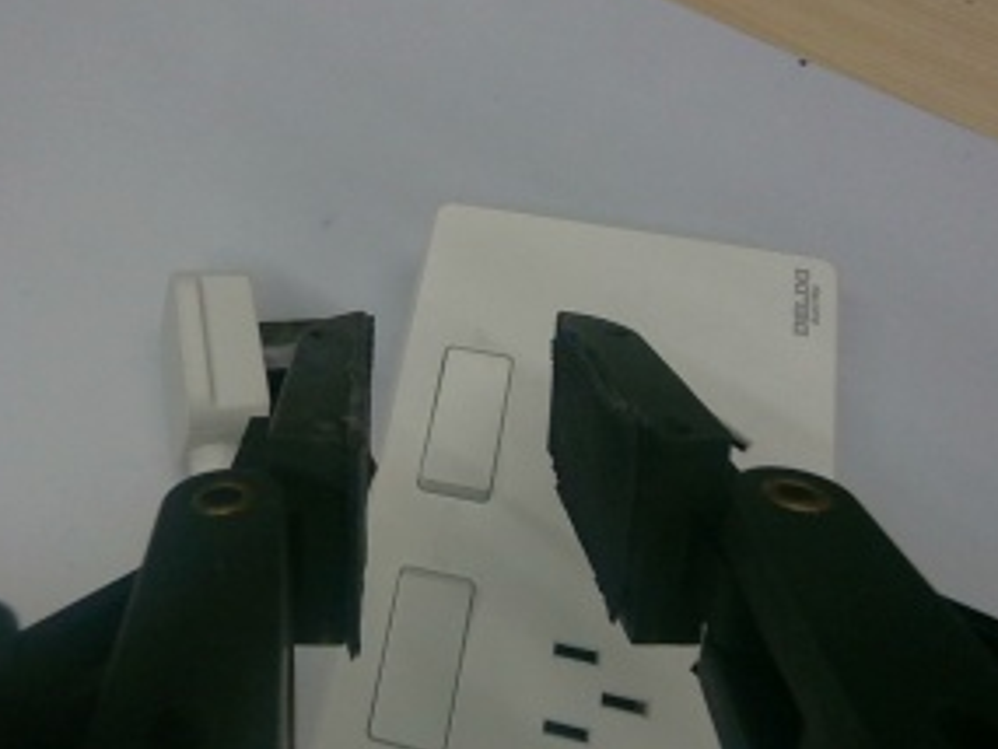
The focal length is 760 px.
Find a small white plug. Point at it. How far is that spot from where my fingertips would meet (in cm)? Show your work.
Where the fingertips would meet: pixel (454, 376), depth ≈ 11.2 cm
Small white plug: pixel (211, 355), depth ≈ 14.9 cm
Ahead = object depth − fingertip depth = 14.9 − 11.2 = 3.7 cm
Right of the fingertips ≈ -4.4 cm
Down from the fingertips ≈ -0.2 cm
Distance = √(ahead² + right² + down²) = √(3.7² + (-4.4)² + (-0.2)²) = 5.8 cm
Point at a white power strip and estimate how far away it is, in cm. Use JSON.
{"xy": [635, 302], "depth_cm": 15.5}
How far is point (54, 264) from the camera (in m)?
0.198
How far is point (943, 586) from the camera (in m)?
0.153
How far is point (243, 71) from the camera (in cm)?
21.6
